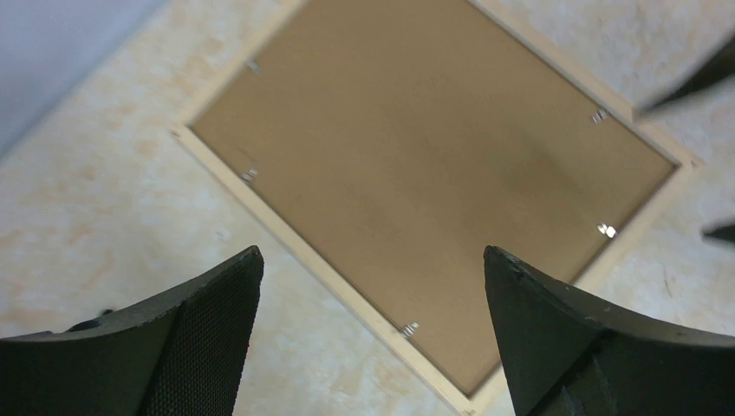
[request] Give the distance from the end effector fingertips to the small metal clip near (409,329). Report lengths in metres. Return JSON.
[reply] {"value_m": 0.253}
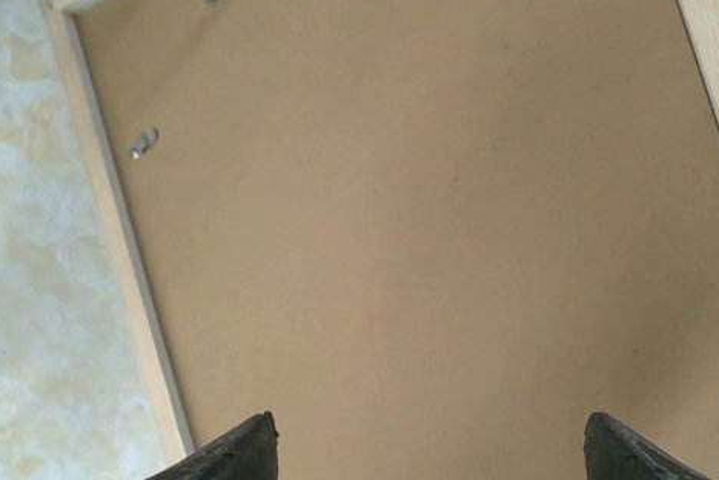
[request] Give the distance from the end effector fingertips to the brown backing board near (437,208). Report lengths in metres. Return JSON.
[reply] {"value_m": 0.195}
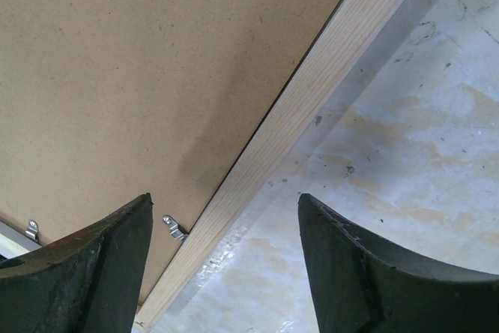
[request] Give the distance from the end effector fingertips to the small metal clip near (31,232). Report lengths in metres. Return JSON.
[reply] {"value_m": 0.164}
